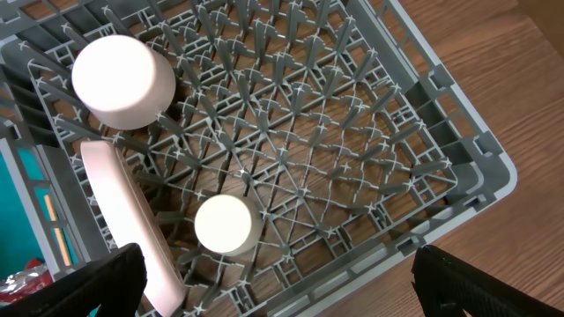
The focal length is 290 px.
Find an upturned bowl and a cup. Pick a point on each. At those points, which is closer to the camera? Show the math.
Upturned bowl: at (122, 79), depth ≈ 33.4 cm
Cup: at (226, 224), depth ≈ 28.7 cm
Depths: 28.7 < 33.4
Closer: cup
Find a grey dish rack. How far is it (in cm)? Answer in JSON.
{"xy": [458, 176], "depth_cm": 38.9}
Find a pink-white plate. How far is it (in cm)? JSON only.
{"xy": [132, 221], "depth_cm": 21.4}
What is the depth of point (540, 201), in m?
0.410
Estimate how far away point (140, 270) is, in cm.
9.3
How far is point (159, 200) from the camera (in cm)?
39.6
